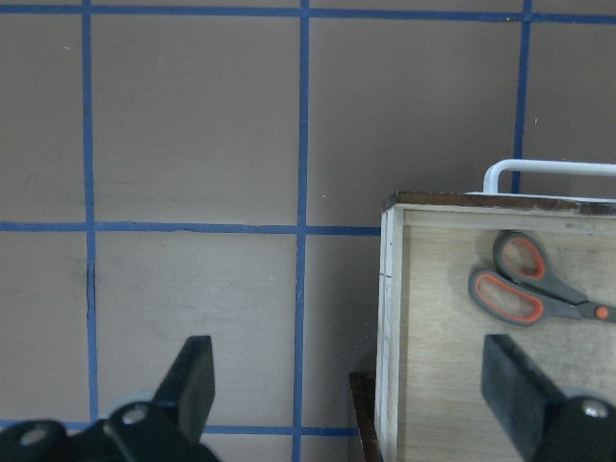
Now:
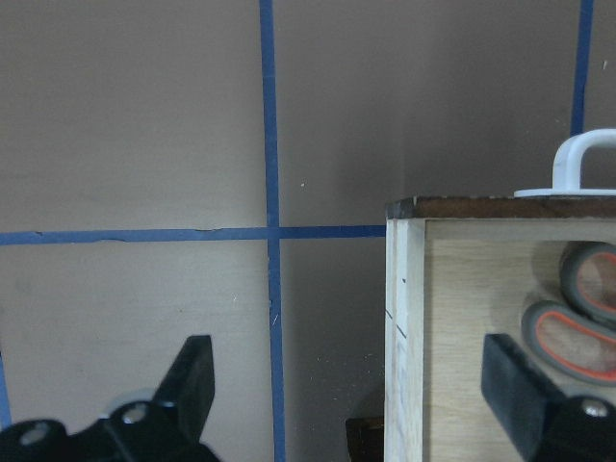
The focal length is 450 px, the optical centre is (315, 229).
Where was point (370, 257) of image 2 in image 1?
[370, 250]
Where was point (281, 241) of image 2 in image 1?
[307, 236]
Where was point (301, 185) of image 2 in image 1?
[323, 196]
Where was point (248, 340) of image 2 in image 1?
[279, 308]
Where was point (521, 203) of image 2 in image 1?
[457, 197]
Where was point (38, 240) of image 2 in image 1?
[133, 228]
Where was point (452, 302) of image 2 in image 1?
[423, 268]
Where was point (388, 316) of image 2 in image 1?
[381, 275]
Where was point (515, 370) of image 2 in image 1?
on the gripper
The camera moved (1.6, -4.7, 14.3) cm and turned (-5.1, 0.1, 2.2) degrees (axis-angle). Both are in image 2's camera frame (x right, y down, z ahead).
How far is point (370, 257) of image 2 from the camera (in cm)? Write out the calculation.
Match in image 1: (370, 250)
Lens distortion: small
With the camera's turn undone = (370, 250) rotated by (5.1, -0.1, -2.2) degrees = (369, 208)
Parallax in y = 208 - 257 = -49 px
Pixels from centre = 208 - 229 = -21 px
Depth = (focal length * move down - pixels from centre * move ahead) / parallax = (450 * (-4.7) - (-21) * 14.3) / (-49) = (-2115 - (-300.3)) / (-49) = -1814.7 / (-49) = 37.0 cm
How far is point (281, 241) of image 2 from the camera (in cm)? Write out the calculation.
Match in image 1: (307, 236)
Lens distortion: small
With the camera's turn undone = (307, 236) rotated by (5.1, -0.1, -2.2) degrees = (306, 196)
Parallax in y = 196 - 241 = -45 px
Pixels from centre = 196 - 229 = -33 px
Depth = (focal length * move down - pixels from centre * move ahead) / parallax = (450 * (-4.7) - (-33) * 14.3) / (-45) = (-2115 - (-471.9)) / (-45) = -1643.1 / (-45) = 36.5 cm
